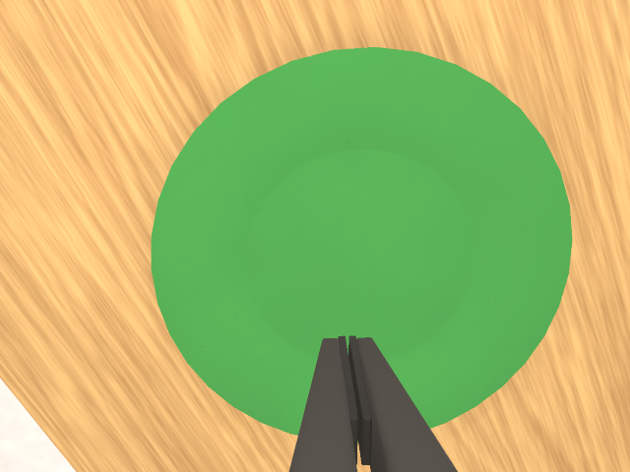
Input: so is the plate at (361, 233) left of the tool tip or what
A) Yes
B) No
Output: B
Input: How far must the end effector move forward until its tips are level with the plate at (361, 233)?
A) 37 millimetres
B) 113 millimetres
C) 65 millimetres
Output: B
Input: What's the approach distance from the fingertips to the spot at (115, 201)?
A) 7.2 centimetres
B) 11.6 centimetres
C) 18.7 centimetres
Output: B
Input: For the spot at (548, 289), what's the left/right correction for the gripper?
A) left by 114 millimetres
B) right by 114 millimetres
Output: B
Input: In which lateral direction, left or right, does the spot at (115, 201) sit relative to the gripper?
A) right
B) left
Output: B
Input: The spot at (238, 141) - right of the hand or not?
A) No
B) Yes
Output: A
